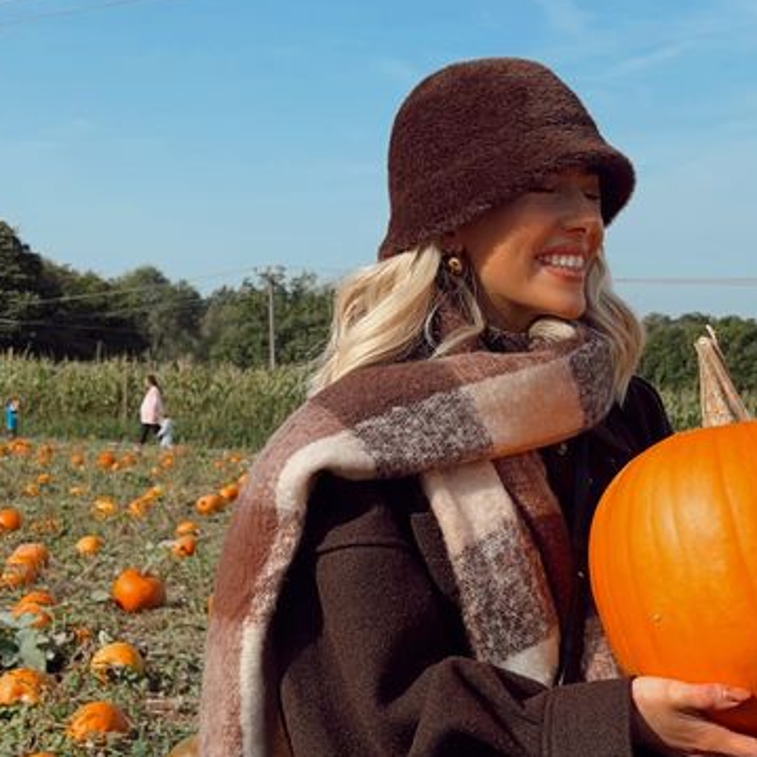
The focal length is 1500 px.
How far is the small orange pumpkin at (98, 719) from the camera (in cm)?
539.8
